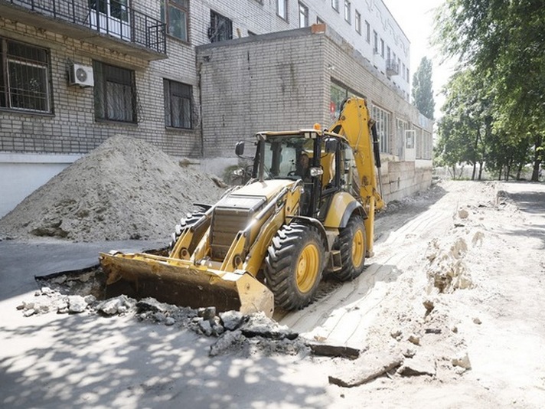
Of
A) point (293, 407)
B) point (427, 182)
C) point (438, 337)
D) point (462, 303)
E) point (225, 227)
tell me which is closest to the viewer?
point (293, 407)

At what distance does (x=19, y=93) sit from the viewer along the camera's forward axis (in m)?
10.3

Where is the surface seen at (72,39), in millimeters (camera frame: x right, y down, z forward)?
(-5214, -4301, 11265)

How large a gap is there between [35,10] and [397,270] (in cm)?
974

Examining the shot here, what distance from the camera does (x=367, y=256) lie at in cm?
838

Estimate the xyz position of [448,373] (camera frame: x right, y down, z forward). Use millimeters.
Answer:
(1217, 1163, 2921)

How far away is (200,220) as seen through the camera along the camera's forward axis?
6023mm

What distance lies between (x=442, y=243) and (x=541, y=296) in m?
3.25

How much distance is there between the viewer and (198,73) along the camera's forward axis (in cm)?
1493

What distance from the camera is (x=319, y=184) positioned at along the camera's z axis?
22.1 feet

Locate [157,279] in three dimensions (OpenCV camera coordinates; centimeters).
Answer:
(-146, 95, 547)

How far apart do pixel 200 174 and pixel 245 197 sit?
6578mm

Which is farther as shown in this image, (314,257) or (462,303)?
(314,257)

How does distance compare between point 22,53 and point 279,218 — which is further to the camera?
point 22,53

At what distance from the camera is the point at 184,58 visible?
1463cm

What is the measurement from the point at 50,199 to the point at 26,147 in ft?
6.51

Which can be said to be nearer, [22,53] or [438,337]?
[438,337]

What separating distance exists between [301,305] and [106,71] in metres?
9.99

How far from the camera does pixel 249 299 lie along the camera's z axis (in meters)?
4.65

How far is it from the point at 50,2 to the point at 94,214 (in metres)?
5.82

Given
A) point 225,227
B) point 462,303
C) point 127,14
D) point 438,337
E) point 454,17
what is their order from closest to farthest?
point 438,337
point 462,303
point 225,227
point 127,14
point 454,17

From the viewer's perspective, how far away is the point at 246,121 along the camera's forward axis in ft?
45.3

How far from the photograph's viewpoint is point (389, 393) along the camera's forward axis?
277cm
